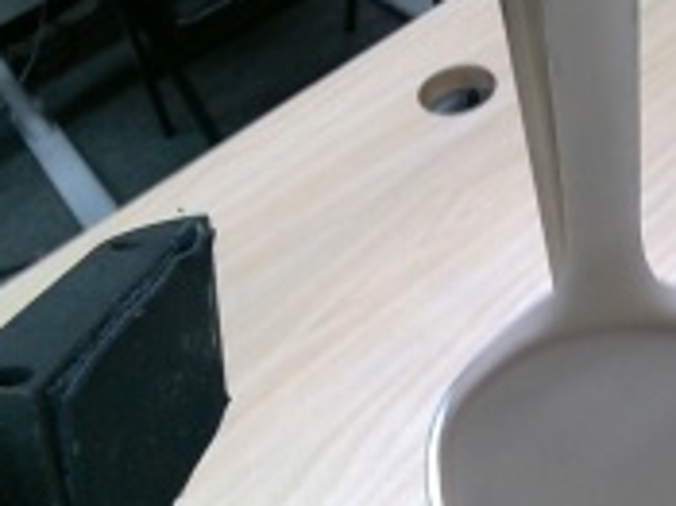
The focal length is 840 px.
Given 82 cm, is the point at (256, 260) nearer the camera than that?
Answer: yep
Please report the distance between the lens and the point at (160, 345). Report lengths in centimetres. A rough figure will do. Reply in plain English.
Answer: 9 cm, roughly.
Measure the point at (117, 191) to the point at (256, 260), straight line. Report lengths in centimetres. A rough figure will do. Reply in plain English.
Answer: Roughly 128 cm in a straight line.
Estimate depth: the point at (488, 83). Report lengths in centimetres. A rough figure will do. Reply in plain English.
Answer: I'd say 52 cm.
